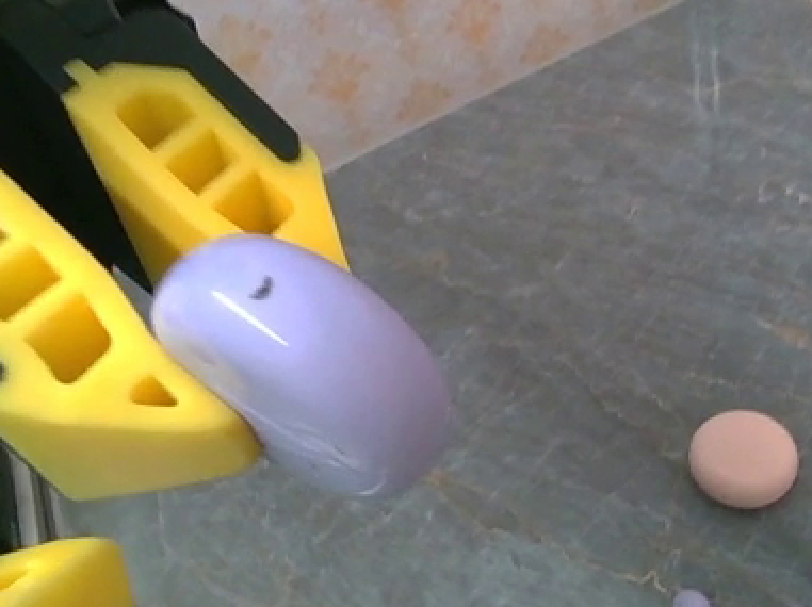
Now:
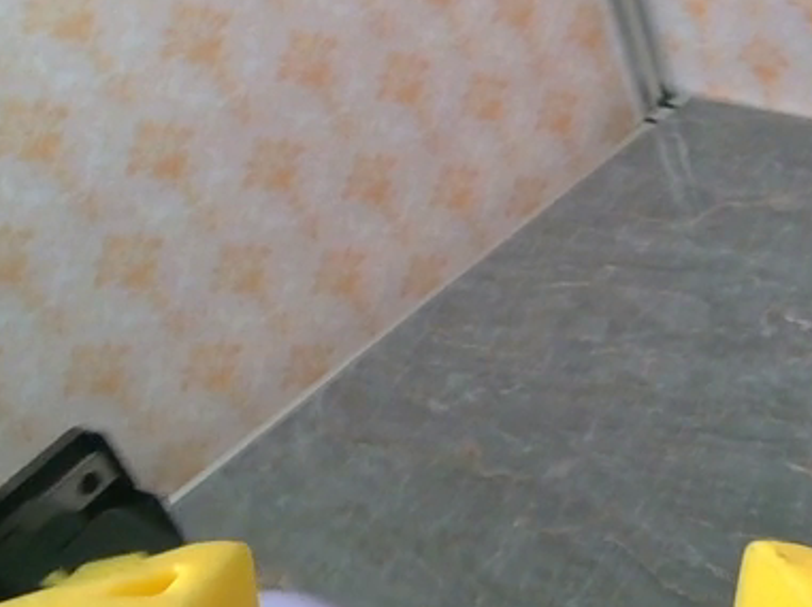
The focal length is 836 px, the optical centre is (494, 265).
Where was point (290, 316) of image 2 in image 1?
[281, 110]
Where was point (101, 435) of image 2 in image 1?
moved
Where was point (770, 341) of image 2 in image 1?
[764, 208]
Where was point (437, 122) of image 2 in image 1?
out of view
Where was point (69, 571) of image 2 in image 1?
moved
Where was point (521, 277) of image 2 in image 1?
[523, 114]
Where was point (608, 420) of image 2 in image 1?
[582, 254]
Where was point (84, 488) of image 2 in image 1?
moved
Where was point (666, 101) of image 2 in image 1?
out of view
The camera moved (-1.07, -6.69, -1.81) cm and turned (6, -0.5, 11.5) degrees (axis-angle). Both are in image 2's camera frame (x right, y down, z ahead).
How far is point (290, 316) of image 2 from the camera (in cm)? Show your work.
In image 1: (281, 110)
Lens distortion: small
Without the rotation = (281, 110) rotated by (-6, 0.5, -11.5) degrees = (273, 243)
Parallax in y = 243 - 316 = -73 px
Pixels from centre = 243 - 265 = -22 px
Depth = (focal length * move down - pixels from centre * move ahead) / parallax = (836 * (-6.69) - (-22) * (-1.81)) / (-73) = (-5592.84 - 39.82) / (-73) = -5632.66 / (-73) = 77.2 cm
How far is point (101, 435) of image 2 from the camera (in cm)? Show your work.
In image 1: it moved, so can't triangulate
Estimated depth ≈ 21.8 cm
